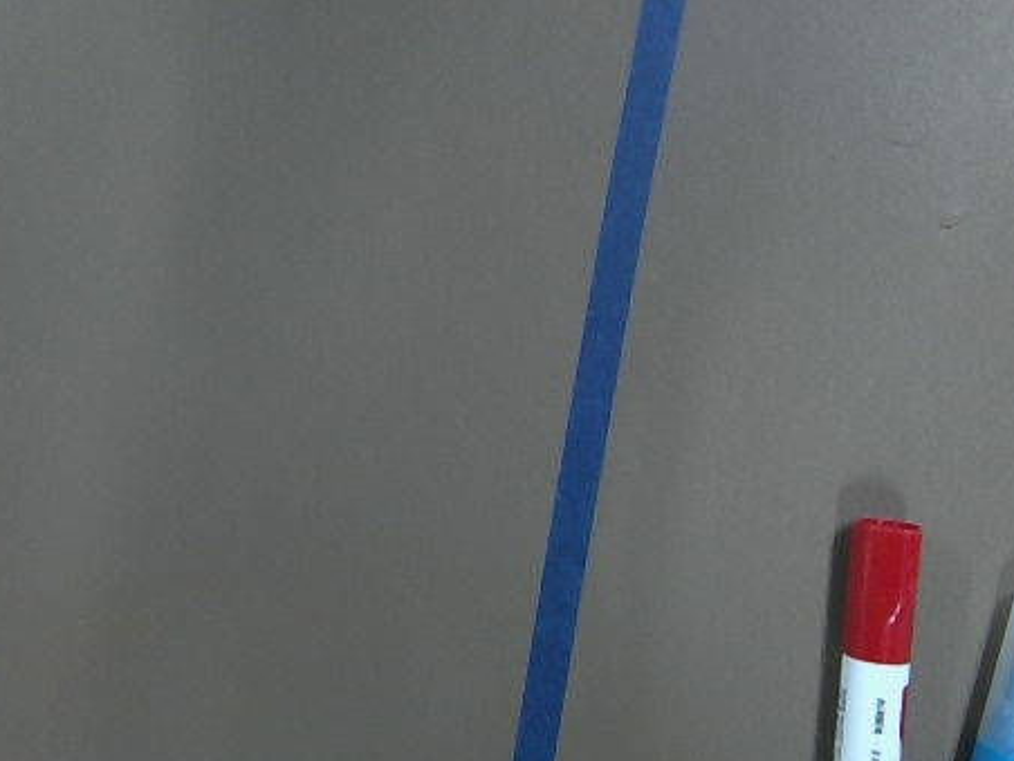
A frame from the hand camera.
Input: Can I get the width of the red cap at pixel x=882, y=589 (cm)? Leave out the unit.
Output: 1.5
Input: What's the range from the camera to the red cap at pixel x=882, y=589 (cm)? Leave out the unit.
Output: 23.2
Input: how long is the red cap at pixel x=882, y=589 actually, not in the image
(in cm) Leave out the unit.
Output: 3.1
